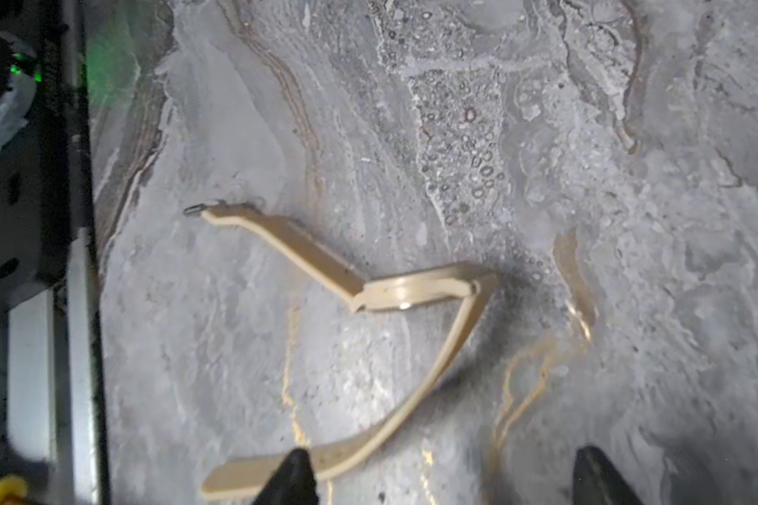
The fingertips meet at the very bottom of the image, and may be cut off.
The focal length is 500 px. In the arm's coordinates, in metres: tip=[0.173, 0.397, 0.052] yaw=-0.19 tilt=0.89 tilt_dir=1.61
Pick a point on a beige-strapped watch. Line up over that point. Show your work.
Beige-strapped watch: at (305, 252)
Where the gripper would land: (493, 463)
Offset right in the image ≈ -0.062 m
Offset up in the image ≈ 0.057 m
Image right, in the arm's axes = (cos(yaw), sin(yaw)) = (cos(-0.19), sin(-0.19)) = (0.982, -0.189)
Image up, in the arm's axes = (-sin(yaw), cos(yaw)) = (0.189, 0.982)
Move = offset right · image right + offset up · image up = -0.062 · (0.982, -0.189) + 0.057 · (0.189, 0.982) = (-0.050, 0.068) m
New position = tip + move = (0.173, 0.397) + (-0.050, 0.068) = (0.123, 0.465) m
Length of the move = √((-0.050)² + 0.068²) = 0.084 m
Lined up before moving (within 0.02 m)? 0.084 ≥ 0.02, so no
